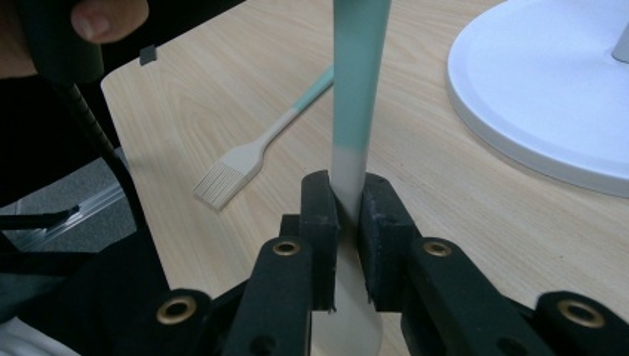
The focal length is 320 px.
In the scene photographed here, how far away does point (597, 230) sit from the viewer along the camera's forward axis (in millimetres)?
148

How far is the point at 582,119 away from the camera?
0.176 meters

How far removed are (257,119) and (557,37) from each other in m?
0.225

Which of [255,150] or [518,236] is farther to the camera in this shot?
[255,150]

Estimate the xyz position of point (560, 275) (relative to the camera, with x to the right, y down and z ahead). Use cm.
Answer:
(10.8, 4.3, 14.0)

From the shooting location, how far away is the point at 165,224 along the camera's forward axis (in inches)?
8.46

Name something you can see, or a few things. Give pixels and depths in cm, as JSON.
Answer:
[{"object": "pastry brush", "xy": [252, 152], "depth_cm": 23.1}, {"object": "spatula", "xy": [355, 149], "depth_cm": 8.1}]

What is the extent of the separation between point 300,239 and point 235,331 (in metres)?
0.029

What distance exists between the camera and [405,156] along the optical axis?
0.664 feet

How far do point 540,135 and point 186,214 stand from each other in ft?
0.720

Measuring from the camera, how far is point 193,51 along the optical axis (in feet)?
1.250

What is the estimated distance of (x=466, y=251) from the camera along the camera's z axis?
6.15 inches

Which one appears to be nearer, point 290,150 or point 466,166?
point 466,166

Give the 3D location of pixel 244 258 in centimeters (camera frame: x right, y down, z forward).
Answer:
(-4.0, 4.6, 18.3)

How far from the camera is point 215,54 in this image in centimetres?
36.1

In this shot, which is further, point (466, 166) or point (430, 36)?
point (430, 36)

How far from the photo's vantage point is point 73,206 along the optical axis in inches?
50.03

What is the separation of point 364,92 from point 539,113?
166 millimetres
